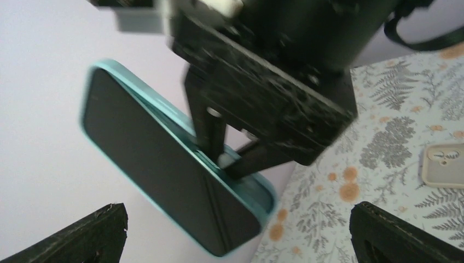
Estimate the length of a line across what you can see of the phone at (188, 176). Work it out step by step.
True span ≈ 14.8 cm
Edge pixels: (86, 95), (259, 232)
Apparent span = sqrt((259 - 86)^2 + (232 - 95)^2) = 221 px
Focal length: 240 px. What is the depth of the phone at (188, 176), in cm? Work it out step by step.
Distance = focal length * true span / apparent span = 240 * 14.8 / 221 = 16.1 cm
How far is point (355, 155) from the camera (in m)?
0.502
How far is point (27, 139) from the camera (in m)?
0.340
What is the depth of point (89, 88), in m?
0.161
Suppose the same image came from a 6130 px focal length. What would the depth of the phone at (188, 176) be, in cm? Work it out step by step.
Distance = focal length * true span / apparent span = 6130 * 14.8 / 221 = 410.5 cm
